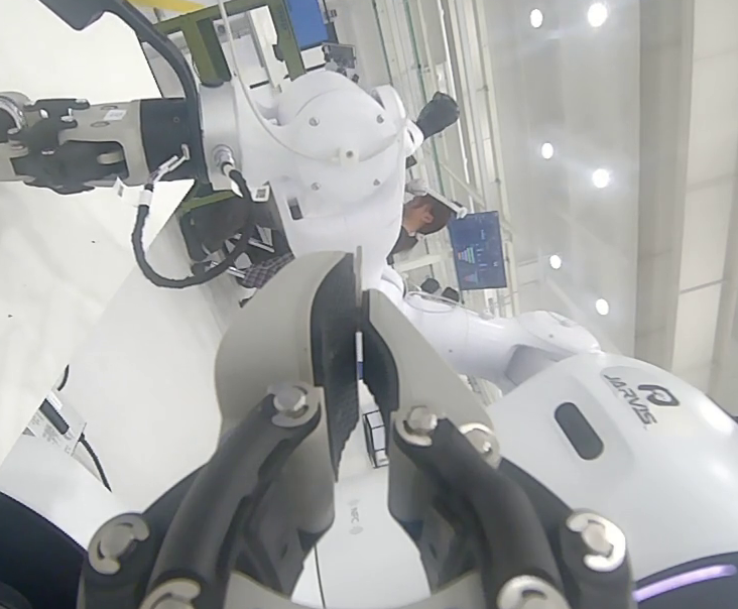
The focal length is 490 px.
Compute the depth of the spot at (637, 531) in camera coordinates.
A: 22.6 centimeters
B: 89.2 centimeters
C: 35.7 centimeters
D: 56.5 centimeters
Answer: C: 35.7 centimeters
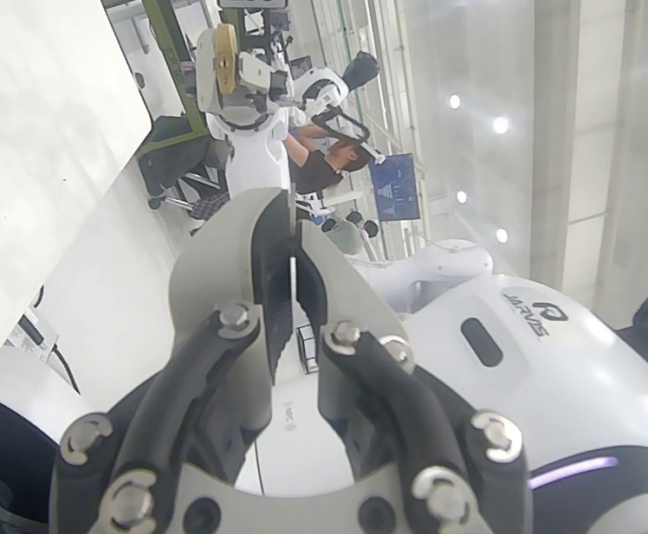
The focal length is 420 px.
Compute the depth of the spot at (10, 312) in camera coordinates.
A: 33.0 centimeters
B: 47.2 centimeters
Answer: A: 33.0 centimeters
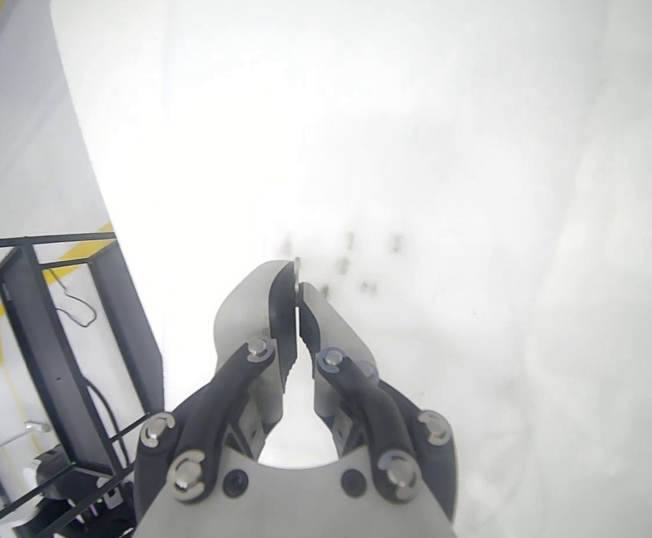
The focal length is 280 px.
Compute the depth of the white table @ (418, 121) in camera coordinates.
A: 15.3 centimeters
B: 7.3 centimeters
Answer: A: 15.3 centimeters
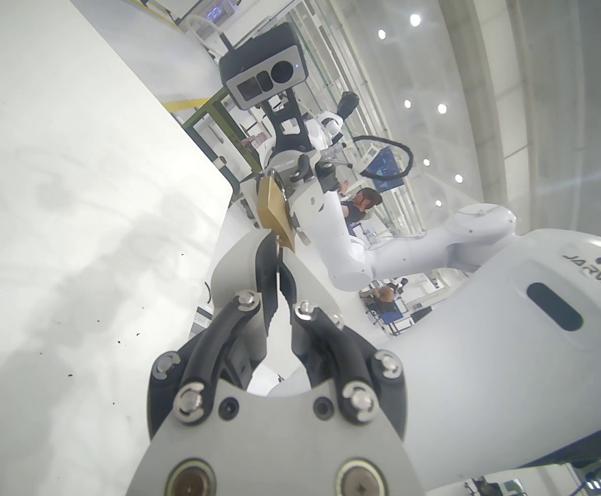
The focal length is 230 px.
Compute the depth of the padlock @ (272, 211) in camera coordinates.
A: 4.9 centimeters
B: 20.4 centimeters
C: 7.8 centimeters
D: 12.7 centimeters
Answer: D: 12.7 centimeters
